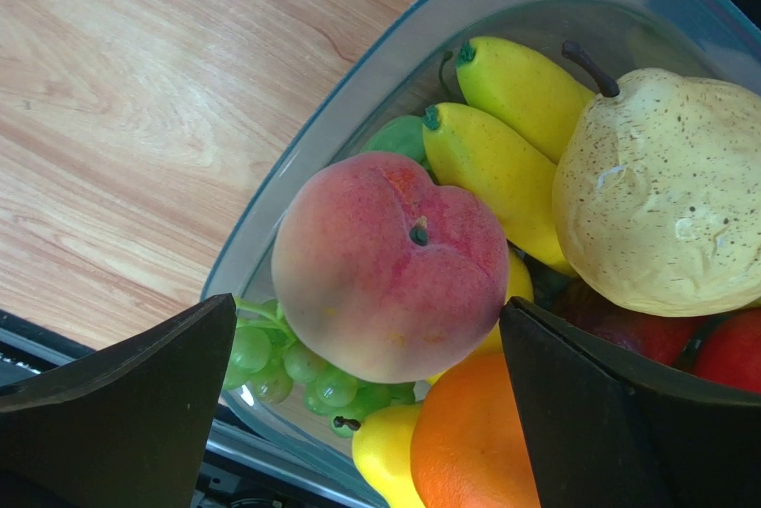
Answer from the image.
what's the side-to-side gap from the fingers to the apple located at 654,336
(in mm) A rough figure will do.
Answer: Maybe 112 mm right.
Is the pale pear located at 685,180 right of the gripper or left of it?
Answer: Right, judging by the image.
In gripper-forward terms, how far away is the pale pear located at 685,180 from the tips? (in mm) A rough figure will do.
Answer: That'd be 12 mm.
